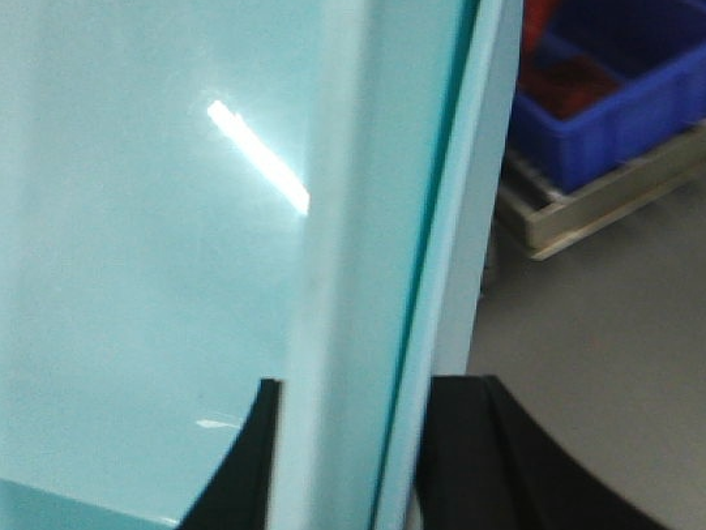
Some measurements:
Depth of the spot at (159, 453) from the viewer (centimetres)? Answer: It's 22.4 centimetres away.
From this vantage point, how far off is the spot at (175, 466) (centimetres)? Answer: I'd estimate 22.5 centimetres.
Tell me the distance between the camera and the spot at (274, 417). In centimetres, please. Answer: Close to 10.0 centimetres.
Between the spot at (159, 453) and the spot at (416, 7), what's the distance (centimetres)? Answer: approx 18.4 centimetres
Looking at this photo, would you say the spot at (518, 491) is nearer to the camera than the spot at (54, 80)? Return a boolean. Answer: True
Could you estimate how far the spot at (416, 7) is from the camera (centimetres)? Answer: That's 8.7 centimetres.
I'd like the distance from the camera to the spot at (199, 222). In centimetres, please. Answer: Somewhere near 21.1 centimetres.
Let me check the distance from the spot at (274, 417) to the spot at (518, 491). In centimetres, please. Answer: 3.8 centimetres
